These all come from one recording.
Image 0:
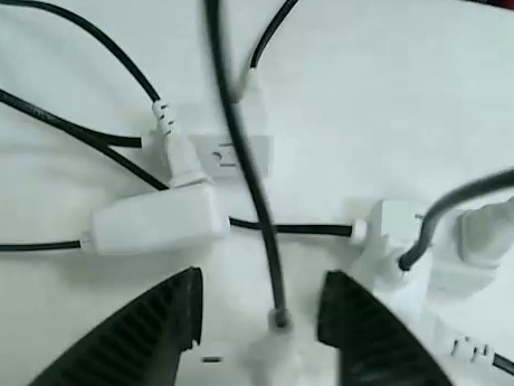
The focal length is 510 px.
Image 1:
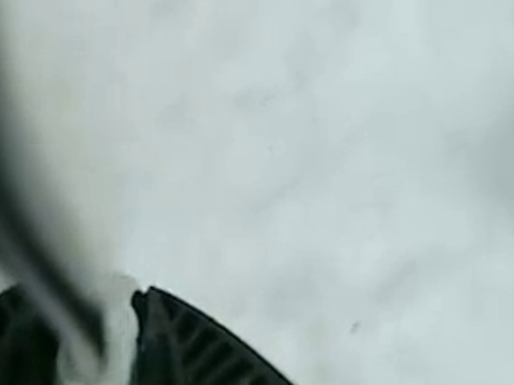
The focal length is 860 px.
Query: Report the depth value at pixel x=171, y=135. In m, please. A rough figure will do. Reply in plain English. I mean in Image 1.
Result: The z-distance from the camera to pixel x=171, y=135 is 0.17 metres.
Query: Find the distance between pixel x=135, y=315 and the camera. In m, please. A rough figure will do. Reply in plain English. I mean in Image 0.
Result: From where the picture was taken, pixel x=135, y=315 is about 0.11 metres away.
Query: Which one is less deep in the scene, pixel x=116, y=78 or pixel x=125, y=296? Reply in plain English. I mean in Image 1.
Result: Weighing pixel x=116, y=78 against pixel x=125, y=296 for camera distance, the nearer is pixel x=125, y=296.
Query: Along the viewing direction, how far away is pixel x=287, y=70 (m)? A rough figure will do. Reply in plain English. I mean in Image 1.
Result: The range from the camera to pixel x=287, y=70 is 0.18 metres.
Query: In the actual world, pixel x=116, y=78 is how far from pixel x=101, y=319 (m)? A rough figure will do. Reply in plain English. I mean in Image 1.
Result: The estimated distance from pixel x=101, y=319 to pixel x=116, y=78 is 0.07 metres.
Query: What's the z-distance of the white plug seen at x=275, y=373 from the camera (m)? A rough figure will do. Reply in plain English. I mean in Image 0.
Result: Relative to the camera, the white plug seen at x=275, y=373 sits at a depth of 0.19 metres.
